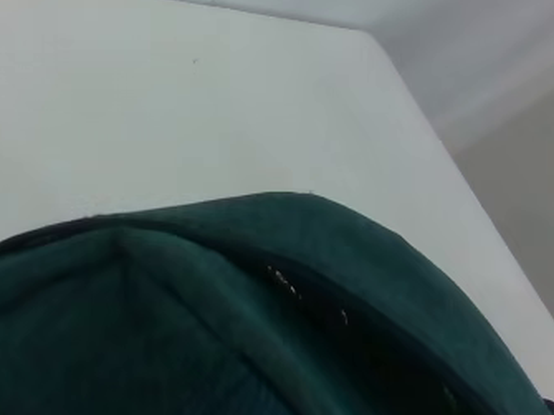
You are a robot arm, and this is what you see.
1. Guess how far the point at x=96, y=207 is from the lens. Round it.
~47 centimetres
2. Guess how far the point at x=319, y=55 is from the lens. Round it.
~78 centimetres
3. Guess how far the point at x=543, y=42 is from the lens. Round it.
~130 centimetres
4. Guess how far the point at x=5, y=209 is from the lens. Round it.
~42 centimetres
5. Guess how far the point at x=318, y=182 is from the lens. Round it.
~67 centimetres
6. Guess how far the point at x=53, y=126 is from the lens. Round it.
~48 centimetres
